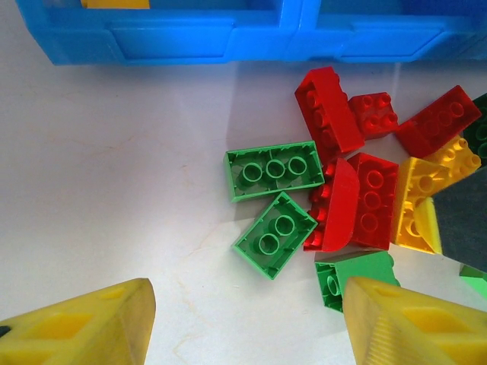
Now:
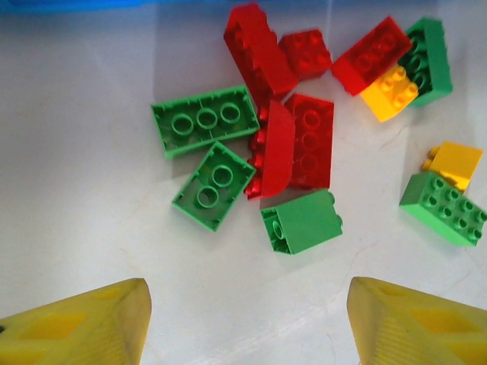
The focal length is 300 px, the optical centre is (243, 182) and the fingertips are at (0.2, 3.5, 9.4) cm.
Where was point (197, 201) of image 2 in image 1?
[258, 247]
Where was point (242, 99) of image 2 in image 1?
[308, 154]
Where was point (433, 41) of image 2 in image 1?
out of view
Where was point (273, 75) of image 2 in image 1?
[341, 133]
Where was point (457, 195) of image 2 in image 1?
out of view
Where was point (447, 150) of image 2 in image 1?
out of view
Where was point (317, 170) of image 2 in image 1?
[377, 230]
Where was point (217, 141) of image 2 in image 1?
[282, 191]
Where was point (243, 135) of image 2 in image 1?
[306, 188]
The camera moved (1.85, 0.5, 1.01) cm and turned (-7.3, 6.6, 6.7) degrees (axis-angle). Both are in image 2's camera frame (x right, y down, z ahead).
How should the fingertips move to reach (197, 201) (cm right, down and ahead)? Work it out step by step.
Match in image 1: (258, 247)
Lens distortion: small
Corrected for the turn = (258, 247) rotated by (7.3, -6.6, -6.7) degrees = (229, 208)
Disparity in x = 229 - 197 = 32 px
Pixels from centre = 229 - 243 = -14 px
Depth = (focal length * move right - pixels from centre * move ahead) / disparity = (300 * 1.85 - (-14) * 1.01) / 32 = (555 - (-14.14)) / 32 = 569.14 / 32 = 17.8 cm
Right of the camera = (x - centre x) * depth / focal length = (197 - 243) * 17.8 / 300 = -2.7 cm
Down from the camera = (y - centre y) * depth / focal length = (201 - 182) * 17.8 / 300 = 1.1 cm
From the fingertips = (right, down, depth) - fingertips = (-2.7, 1.1, 17.8) - (0.2, 3.5, 9.4) = (-2.9, -2.4, 8.4) cm
Would closing now pinch that exact spot? no
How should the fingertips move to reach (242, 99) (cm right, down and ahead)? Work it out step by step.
Match in image 1: (308, 154)
Lens distortion: small
Corrected for the turn = (308, 154) rotated by (7.3, -6.6, -6.7) degrees = (268, 110)
Disparity in x = 268 - 242 = 26 px
Pixels from centre = 268 - 243 = 25 px
Depth = (focal length * move right - pixels from centre * move ahead) / disparity = (300 * 1.85 - 25 * 1.01) / 26 = (555 - 25.25) / 26 = 529.75 / 26 = 20.4 cm
Right of the camera = (x - centre x) * depth / focal length = (242 - 243) * 20.4 / 300 = -0.1 cm
Down from the camera = (y - centre y) * depth / focal length = (99 - 182) * 20.4 / 300 = -5.6 cm
From the fingertips = (right, down, depth) - fingertips = (-0.1, -5.6, 20.4) - (0.2, 3.5, 9.4) = (-0.3, -9.1, 11.0) cm
Would closing now pinch that exact spot? no
